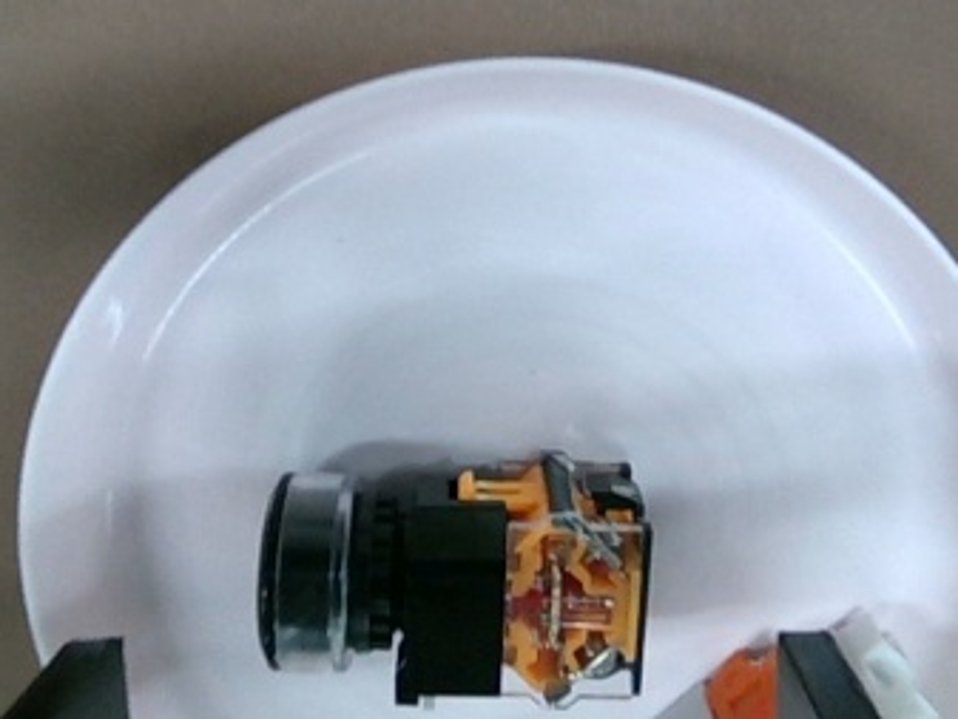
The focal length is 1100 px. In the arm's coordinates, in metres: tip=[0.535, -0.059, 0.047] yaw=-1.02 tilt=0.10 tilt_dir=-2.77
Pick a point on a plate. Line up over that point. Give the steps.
Plate: at (481, 257)
Going straight down, the gripper lands at: (461, 572)
Offset right in the image ~ 0.003 m
Offset up in the image ~ 0.050 m
Image right, in the arm's axes = (cos(yaw), sin(yaw)) = (cos(-1.02), sin(-1.02)) = (0.523, -0.852)
Image up, in the arm's axes = (-sin(yaw), cos(yaw)) = (0.852, 0.523)
Move = offset right * image right + offset up * image up = 0.003 * (0.523, -0.852) + 0.050 * (0.852, 0.523) = (0.044, 0.024) m
Target = tip + move = (0.535, -0.059) + (0.044, 0.024) = (0.579, -0.035) m
Distance to move = sqrt(0.044**2 + 0.024**2) = 0.050 m
Lined up to begin with (within 0.02 m)? 0.050 >= 0.02, so no
